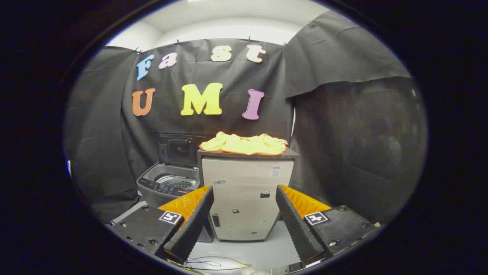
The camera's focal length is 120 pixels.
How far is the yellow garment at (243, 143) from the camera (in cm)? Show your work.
Real size ≈ 34.2 cm
Edge pixels: (203, 142), (285, 145)
Size in the image = √((285 - 203)² + (145 - 142)²) = 82 px
Distance = focal length × real size / size in the image = 120 × 34.2 / 82 = 50.0 cm
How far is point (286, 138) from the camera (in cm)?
101.4
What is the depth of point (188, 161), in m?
0.701
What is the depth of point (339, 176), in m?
0.490
